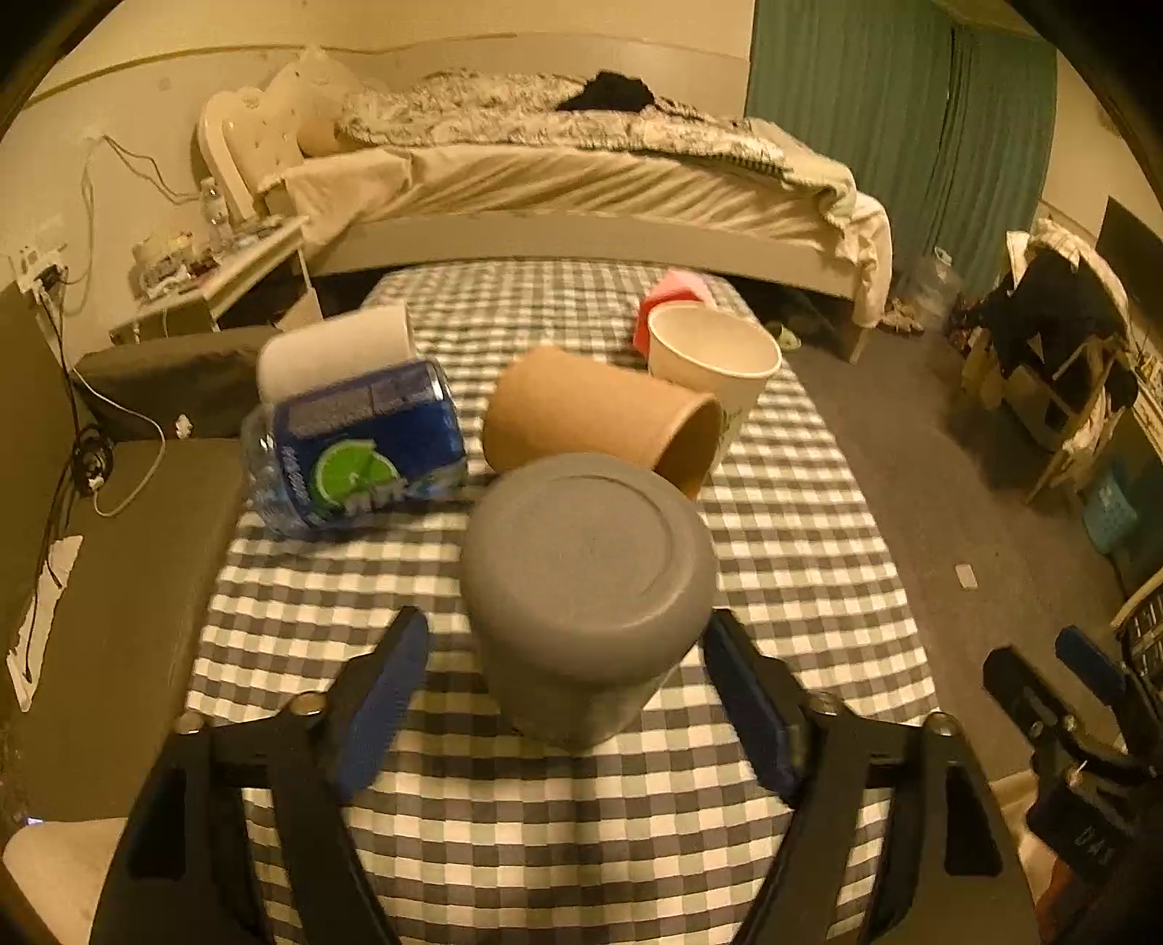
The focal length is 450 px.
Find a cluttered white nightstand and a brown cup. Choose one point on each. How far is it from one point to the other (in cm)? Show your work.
Cluttered white nightstand: at (211, 303), depth: about 62.6 cm
Brown cup: at (554, 401), depth: about 18.2 cm
Gap in the image plane: about 78.9 cm
Depth gap = 62.6 - 18.2 = 44.4 cm
Straight-line distance = sqrt(gap in the image plane^2 + depth gap^2) = sqrt(78.9^2 + 44.4^2) = 90.5 cm
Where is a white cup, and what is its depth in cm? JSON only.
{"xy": [709, 349], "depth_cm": 22.7}
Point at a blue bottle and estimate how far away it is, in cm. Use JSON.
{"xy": [336, 454], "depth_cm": 18.4}
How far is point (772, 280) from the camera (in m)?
1.123
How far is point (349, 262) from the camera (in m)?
1.058
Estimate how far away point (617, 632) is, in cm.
9.2
